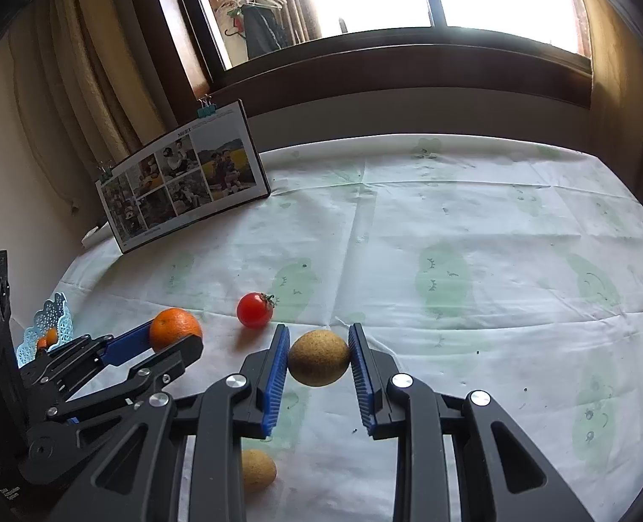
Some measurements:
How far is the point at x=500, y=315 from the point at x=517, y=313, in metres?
0.014 meters
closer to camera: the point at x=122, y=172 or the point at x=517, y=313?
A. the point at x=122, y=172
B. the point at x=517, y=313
B
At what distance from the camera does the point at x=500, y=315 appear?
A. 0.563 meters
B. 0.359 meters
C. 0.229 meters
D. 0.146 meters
D
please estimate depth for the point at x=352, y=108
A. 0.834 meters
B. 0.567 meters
B
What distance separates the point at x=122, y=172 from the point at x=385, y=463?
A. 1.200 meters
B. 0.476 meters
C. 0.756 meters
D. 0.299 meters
B
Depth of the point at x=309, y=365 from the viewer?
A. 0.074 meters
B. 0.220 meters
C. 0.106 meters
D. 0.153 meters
C
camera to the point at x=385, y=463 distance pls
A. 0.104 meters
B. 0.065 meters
A
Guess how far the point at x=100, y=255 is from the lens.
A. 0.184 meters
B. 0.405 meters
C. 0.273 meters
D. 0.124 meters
B
